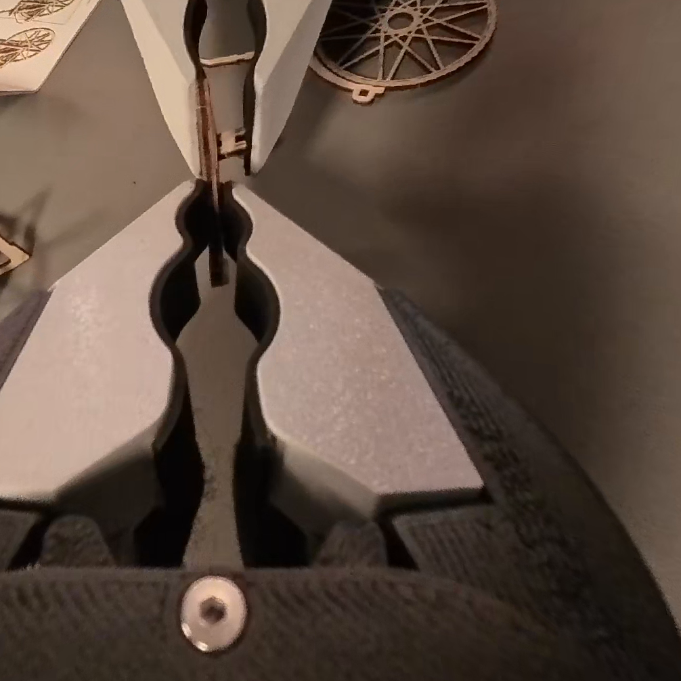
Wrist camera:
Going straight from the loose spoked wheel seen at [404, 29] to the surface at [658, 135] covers 9.1 centimeters.
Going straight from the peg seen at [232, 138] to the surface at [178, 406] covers 9.2 centimeters.
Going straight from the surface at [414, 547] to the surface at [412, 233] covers 12.2 centimeters.
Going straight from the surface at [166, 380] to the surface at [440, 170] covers 13.4 centimeters.
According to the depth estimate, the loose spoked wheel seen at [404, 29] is 20.0 centimeters from the camera.
